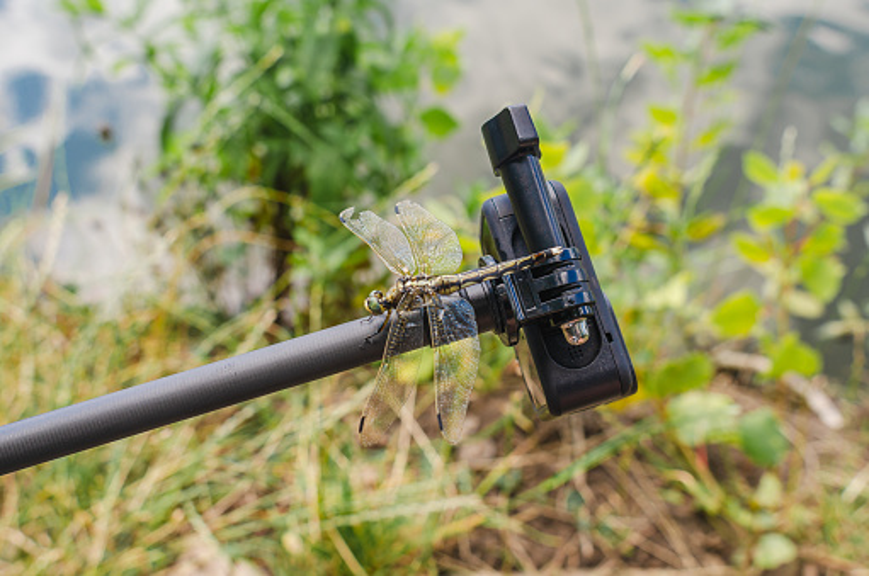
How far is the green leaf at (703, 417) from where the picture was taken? About 47.7cm
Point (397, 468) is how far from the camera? About 52.9cm
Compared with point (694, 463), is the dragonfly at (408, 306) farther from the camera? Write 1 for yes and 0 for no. 0
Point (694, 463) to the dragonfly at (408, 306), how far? About 37.4cm
